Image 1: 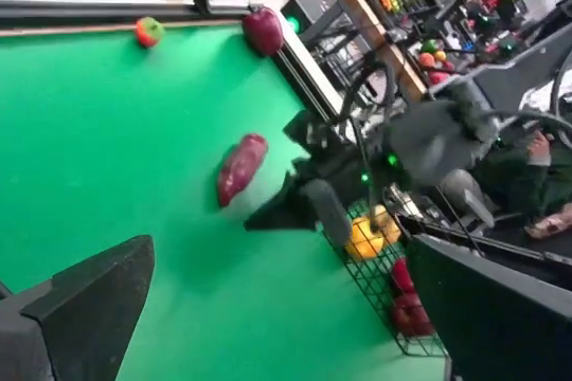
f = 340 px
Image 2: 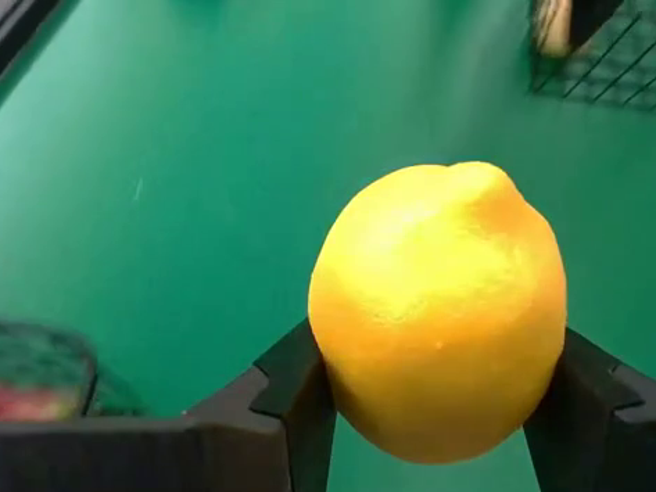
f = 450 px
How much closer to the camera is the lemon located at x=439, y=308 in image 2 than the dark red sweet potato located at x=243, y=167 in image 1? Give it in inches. 14.4 inches
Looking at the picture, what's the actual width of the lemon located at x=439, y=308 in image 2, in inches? 1.8 inches
